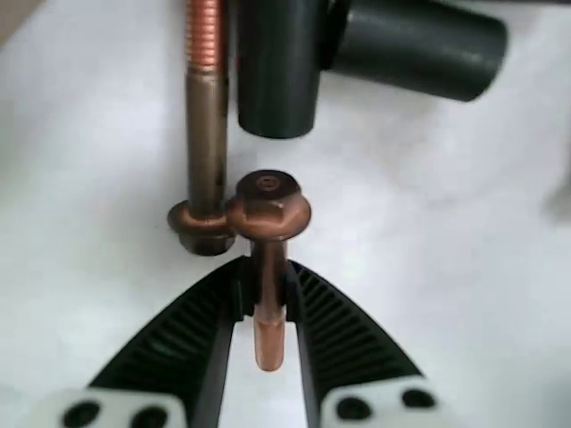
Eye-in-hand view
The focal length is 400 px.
How far from the camera would you say the surface at (x=182, y=44) is, in inches? Use a full sentence.
Answer: From the lens, the surface at (x=182, y=44) is about 4.0 in away.
Would the copper bolt at (x=268, y=206) be more than 6 in from the camera in this shot?
Answer: no
Please report the distance between the lens and the surface at (x=227, y=17). [inches] Use a full sentence.
Answer: The camera sees the surface at (x=227, y=17) at a depth of 3.8 in.
How far away does the surface at (x=407, y=96) sit from the point where this was shot, in inches? Use a full sentence.
Answer: The estimated depth of the surface at (x=407, y=96) from the camera is 4.4 in.
Between the surface at (x=353, y=308) and the surface at (x=467, y=398), what's closest to the camera? Use a full sentence.
Answer: Of the surface at (x=353, y=308) and the surface at (x=467, y=398), the shallower in depth is the surface at (x=353, y=308).
